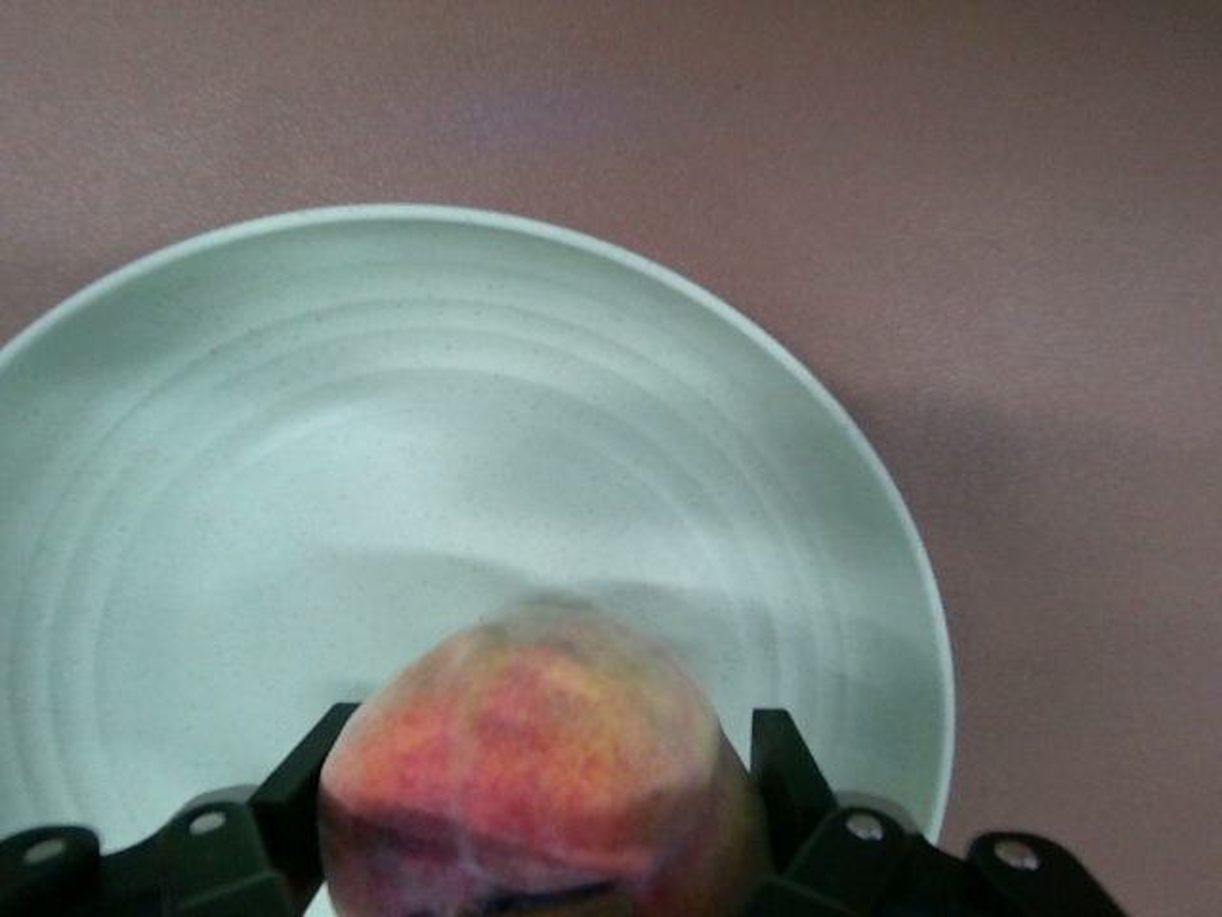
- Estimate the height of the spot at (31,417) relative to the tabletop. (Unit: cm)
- 1.9 centimetres
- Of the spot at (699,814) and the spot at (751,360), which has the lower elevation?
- the spot at (751,360)
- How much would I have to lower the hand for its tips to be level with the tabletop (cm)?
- 1.7 centimetres
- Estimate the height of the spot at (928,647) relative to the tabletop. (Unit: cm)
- 2.4 centimetres
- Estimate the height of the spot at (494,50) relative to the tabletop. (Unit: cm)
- 0.0 centimetres
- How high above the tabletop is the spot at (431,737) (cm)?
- 6.5 centimetres
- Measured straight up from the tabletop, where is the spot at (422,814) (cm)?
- 7.1 centimetres
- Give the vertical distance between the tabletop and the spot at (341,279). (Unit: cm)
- 1.6 centimetres
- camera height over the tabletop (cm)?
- 17.0 centimetres
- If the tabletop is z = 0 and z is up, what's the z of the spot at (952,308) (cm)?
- 0.0 centimetres
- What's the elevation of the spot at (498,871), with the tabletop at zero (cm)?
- 7.6 centimetres
